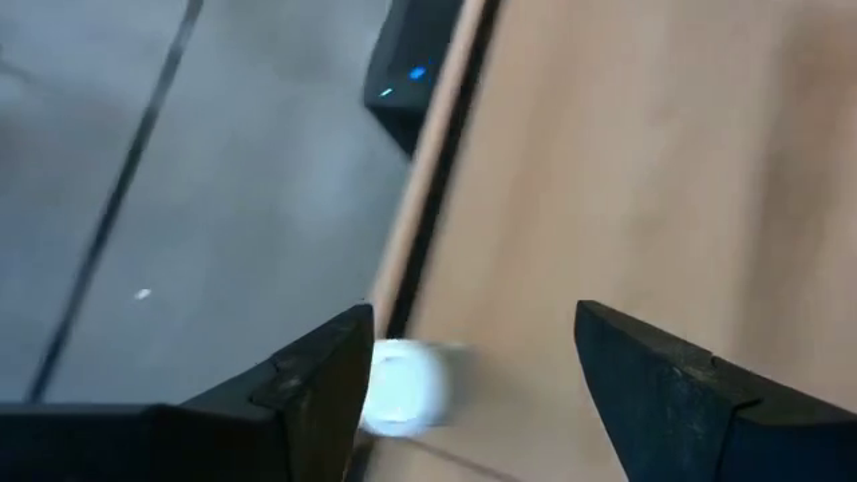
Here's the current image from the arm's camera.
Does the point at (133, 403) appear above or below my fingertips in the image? Below.
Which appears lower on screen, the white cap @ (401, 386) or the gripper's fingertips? The white cap @ (401, 386).
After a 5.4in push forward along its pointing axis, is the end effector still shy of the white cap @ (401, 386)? No.
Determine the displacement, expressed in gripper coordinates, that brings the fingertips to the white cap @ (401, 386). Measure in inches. left by 1.0, down by 3.3, forward by 3.3
